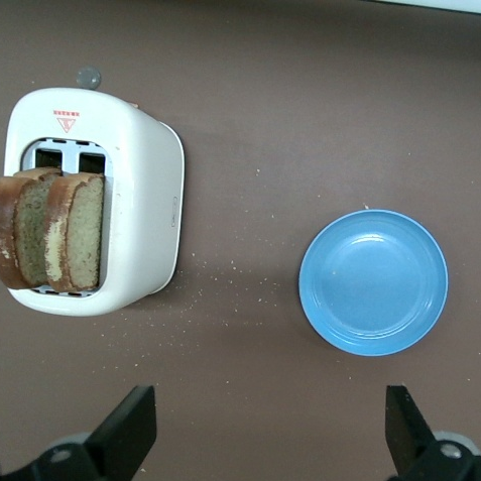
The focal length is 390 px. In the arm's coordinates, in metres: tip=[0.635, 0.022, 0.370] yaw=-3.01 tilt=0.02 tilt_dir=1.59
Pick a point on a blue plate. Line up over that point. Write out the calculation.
Blue plate: pixel (372, 282)
Going straight down, the gripper lands at: (290, 261)
Offset right in the image: about 0.113 m
Offset up in the image: about -0.031 m
Image right, in the arm's axes = (cos(yaw), sin(yaw)) = (cos(-3.01), sin(-3.01)) = (-0.991, -0.131)
Image up, in the arm's axes = (-sin(yaw), cos(yaw)) = (0.131, -0.991)
Move = offset right * image right + offset up * image up = 0.113 * (-0.991, -0.131) + (-0.031) * (0.131, -0.991) = (-0.116, 0.016) m
New position = tip + move = (0.635, 0.022) + (-0.116, 0.016) = (0.519, 0.038) m
Distance to move = sqrt((-0.116)^2 + 0.016^2) = 0.117 m
Lined up before the move (within 0.02 m)? 0.117 >= 0.02, so no
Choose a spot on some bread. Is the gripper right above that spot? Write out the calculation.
Bread: pixel (18, 199)
Going straight down, the gripper lands at: (290, 261)
Offset right in the image: about -0.215 m
Offset up in the image: about 0.087 m
Image right, in the arm's axes = (cos(yaw), sin(yaw)) = (cos(-3.01), sin(-3.01)) = (-0.991, -0.131)
Image up, in the arm's axes = (-sin(yaw), cos(yaw)) = (0.131, -0.991)
Move = offset right * image right + offset up * image up = -0.215 * (-0.991, -0.131) + 0.087 * (0.131, -0.991) = (0.224, -0.058) m
New position = tip + move = (0.635, 0.022) + (0.224, -0.058) = (0.859, -0.036) m
Distance to move = sqrt(0.224^2 + (-0.058)^2) = 0.231 m
Lined up (within 0.02 m)? 0.231 >= 0.02, so no
